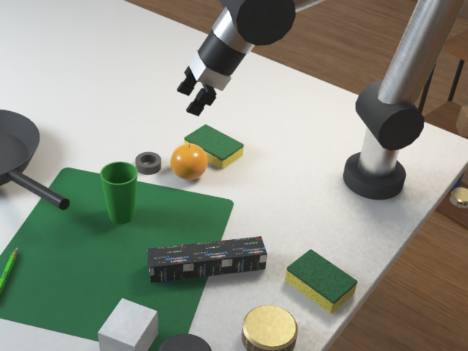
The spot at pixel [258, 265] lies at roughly 1.13 m from the camera.
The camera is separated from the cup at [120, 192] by 1.15 m.
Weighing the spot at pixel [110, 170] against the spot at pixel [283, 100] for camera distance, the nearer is the spot at pixel [110, 170].
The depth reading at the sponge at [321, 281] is 1.09 m.
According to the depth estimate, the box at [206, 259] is 1.10 m from the camera.
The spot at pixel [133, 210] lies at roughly 1.21 m from the camera.
